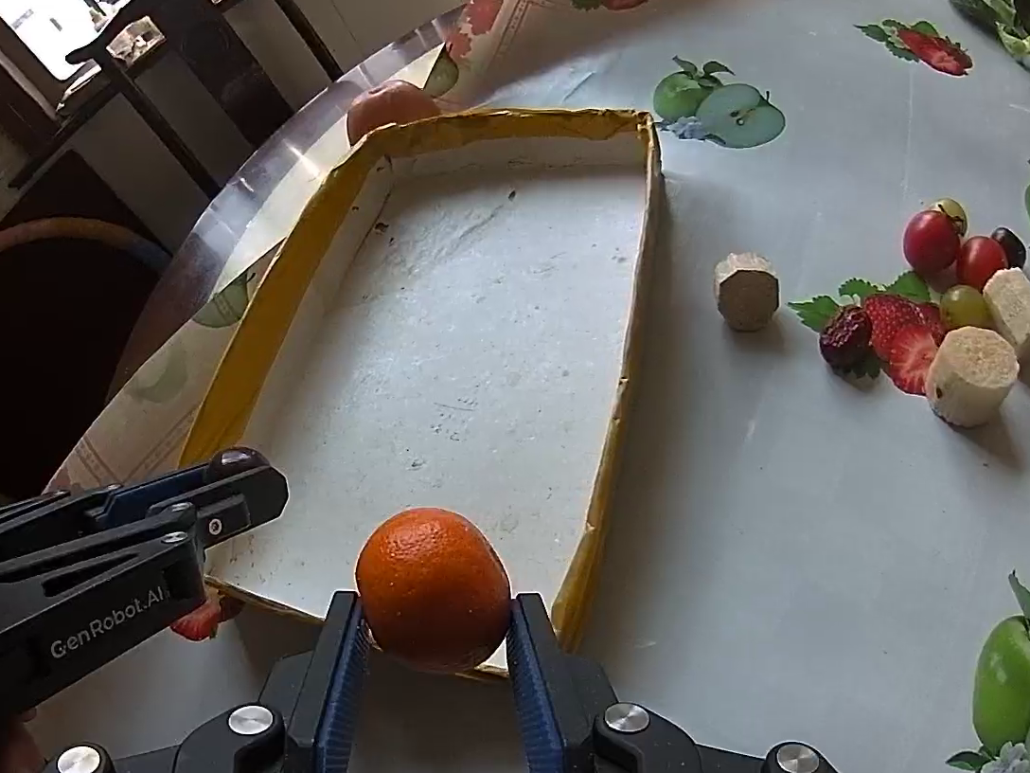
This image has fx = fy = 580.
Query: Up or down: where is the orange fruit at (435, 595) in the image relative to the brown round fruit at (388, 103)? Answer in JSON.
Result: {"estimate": "down"}
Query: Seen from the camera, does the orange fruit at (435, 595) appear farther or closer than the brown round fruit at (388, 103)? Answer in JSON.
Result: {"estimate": "closer"}
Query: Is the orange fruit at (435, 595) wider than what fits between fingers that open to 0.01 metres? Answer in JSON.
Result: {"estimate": true}
